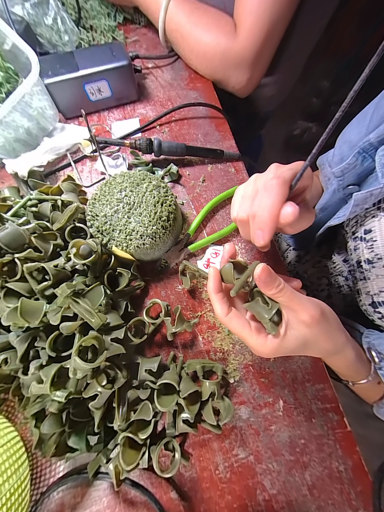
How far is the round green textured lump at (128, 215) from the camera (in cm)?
20.6
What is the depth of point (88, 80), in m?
0.234
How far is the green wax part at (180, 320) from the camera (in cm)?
18.5
